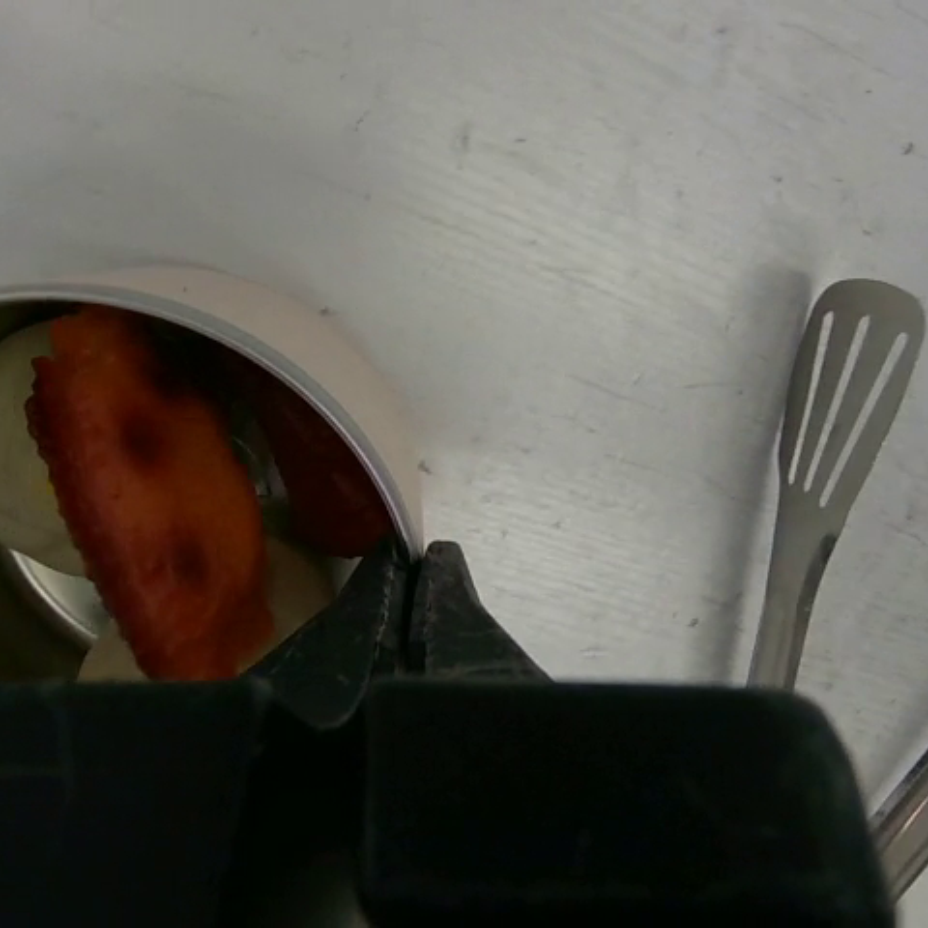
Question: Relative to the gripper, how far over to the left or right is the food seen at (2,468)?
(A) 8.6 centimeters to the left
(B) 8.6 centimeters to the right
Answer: A

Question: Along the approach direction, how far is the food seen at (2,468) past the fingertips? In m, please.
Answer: 0.015 meters.

